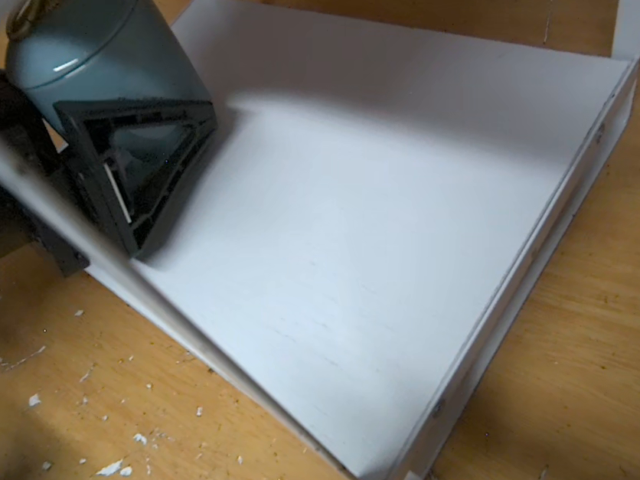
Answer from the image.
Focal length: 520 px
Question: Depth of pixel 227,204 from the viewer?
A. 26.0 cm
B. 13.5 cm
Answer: A.

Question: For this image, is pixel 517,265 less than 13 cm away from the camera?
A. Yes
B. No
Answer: B.

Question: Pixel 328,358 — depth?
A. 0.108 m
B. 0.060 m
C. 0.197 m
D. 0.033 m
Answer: C.

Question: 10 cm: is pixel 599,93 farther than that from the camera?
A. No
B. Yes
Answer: B.

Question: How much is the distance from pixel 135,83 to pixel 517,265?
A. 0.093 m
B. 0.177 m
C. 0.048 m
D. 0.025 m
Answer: B.

